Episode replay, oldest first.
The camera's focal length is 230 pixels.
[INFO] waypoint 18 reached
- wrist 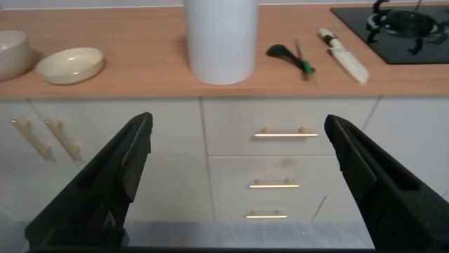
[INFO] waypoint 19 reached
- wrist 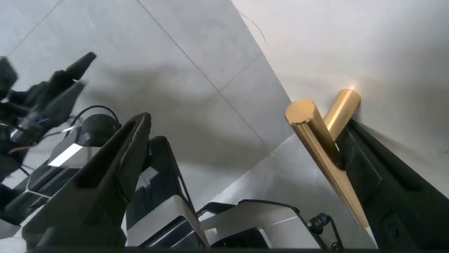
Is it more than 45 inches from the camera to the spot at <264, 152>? no
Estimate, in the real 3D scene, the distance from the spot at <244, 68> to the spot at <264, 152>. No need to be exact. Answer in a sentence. They're about 15 inches apart.
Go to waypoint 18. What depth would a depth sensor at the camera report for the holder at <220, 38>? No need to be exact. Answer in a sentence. It's 15 inches away.
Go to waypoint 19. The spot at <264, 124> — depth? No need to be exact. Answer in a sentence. I'd say 31 inches.
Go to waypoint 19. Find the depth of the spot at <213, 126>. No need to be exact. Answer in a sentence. The camera is 30 inches from the spot at <213, 126>.
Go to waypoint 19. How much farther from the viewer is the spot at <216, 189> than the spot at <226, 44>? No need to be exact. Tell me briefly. Around 16 inches, I think.
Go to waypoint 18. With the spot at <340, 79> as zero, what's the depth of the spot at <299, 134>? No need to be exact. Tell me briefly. 3 inches.
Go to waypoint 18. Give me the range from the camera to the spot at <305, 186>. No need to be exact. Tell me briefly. Around 28 inches.
